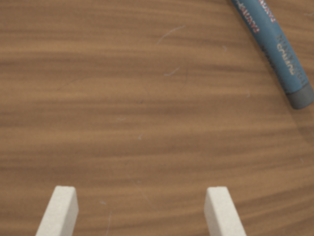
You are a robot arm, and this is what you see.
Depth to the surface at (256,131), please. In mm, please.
152 mm

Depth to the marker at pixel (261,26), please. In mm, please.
142 mm

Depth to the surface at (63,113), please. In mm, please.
120 mm

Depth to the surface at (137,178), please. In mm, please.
129 mm

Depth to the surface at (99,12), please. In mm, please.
128 mm

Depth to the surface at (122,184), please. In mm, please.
127 mm

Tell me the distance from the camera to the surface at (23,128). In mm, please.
114 mm

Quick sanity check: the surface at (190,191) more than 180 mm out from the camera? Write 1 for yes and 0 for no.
0

